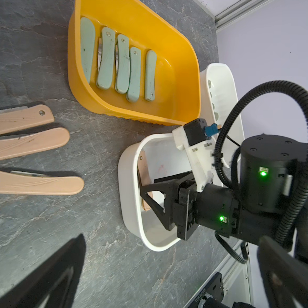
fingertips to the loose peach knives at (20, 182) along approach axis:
9.6 cm
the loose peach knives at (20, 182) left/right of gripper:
left
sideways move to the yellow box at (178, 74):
right: 2.9 cm
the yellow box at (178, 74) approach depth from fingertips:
35.6 cm
